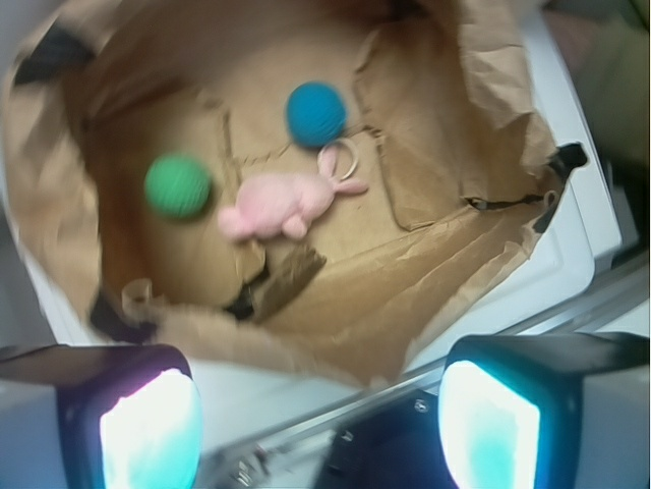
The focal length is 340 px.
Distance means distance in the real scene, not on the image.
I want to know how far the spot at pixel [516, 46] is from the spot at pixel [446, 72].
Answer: ~9.3 centimetres
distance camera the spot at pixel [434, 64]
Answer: ~23.7 centimetres
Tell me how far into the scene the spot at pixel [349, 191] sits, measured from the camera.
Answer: ~24.1 centimetres
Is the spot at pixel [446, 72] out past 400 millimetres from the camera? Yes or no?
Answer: no
